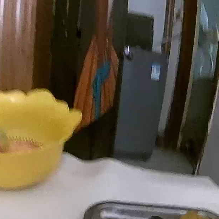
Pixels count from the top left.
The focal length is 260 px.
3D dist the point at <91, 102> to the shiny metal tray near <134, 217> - 0.73m
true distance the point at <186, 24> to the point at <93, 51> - 1.61m
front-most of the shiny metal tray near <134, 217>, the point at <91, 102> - the shiny metal tray near <134, 217>
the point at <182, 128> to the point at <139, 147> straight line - 0.62m
